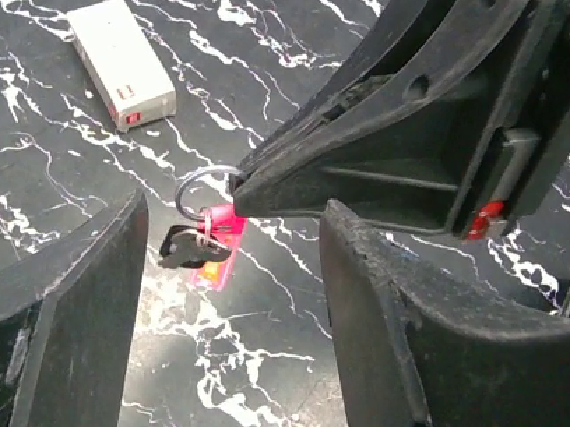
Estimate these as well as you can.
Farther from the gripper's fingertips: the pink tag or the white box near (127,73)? The white box.
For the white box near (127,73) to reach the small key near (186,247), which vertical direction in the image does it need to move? Down.
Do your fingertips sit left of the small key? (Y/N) N.
